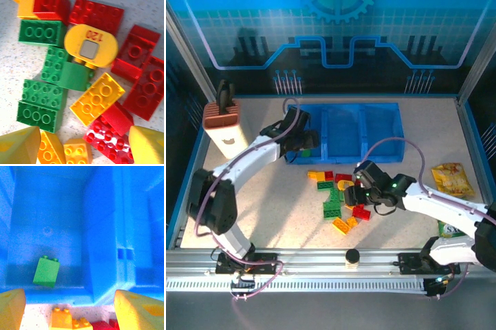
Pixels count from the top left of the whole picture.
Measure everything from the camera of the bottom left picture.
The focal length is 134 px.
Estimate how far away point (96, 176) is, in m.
0.199
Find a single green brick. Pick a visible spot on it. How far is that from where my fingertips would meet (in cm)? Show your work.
Where the fingertips would meet: pixel (69, 296), depth ≈ 9.3 cm
Single green brick: pixel (46, 271), depth ≈ 19.4 cm
Ahead = object depth − fingertip depth = 19.4 − 9.3 = 10.1 cm
Right of the fingertips ≈ -3.2 cm
Down from the fingertips ≈ 0.0 cm
Straight-line distance = √(ahead² + right² + down²) = √(10.1² + (-3.2)² + 0.0²) = 10.6 cm
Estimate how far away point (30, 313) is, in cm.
21.5
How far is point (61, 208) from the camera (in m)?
0.245
